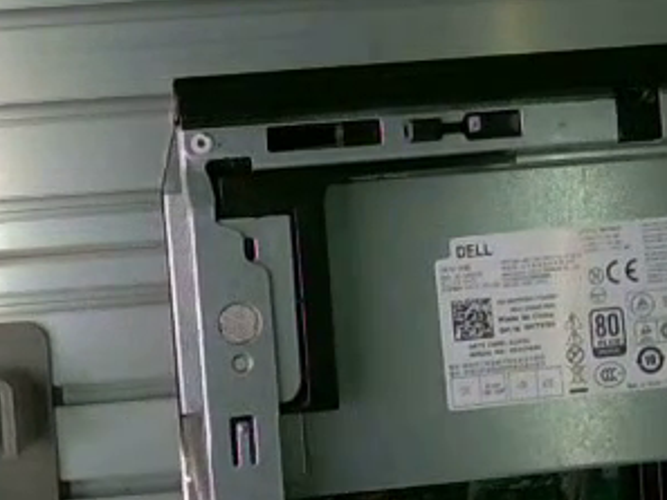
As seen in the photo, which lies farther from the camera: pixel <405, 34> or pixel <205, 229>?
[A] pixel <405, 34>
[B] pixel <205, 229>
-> A
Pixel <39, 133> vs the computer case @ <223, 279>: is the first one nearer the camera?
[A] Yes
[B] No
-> B
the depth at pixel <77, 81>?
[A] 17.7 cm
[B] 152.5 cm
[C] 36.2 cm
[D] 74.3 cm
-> C
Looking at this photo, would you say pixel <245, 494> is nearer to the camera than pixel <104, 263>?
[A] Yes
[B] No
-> A
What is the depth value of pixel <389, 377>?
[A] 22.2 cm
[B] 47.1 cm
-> A
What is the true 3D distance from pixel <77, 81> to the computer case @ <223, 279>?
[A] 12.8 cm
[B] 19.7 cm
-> B
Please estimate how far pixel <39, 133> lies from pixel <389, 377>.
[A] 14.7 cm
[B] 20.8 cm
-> B
